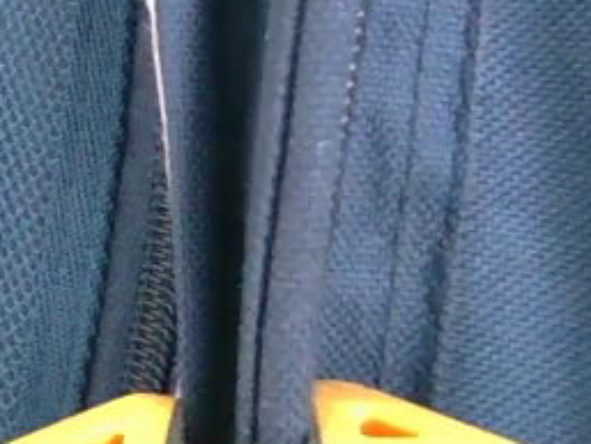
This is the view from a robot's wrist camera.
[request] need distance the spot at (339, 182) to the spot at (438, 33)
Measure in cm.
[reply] about 2.5 cm
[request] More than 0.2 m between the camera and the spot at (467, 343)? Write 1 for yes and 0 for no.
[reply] 0
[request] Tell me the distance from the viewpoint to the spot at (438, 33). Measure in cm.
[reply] about 9.6 cm
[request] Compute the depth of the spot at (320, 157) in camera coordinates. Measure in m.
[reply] about 0.080 m
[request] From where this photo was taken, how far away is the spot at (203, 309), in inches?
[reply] about 3.6 in
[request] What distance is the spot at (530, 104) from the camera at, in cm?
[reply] about 10.3 cm
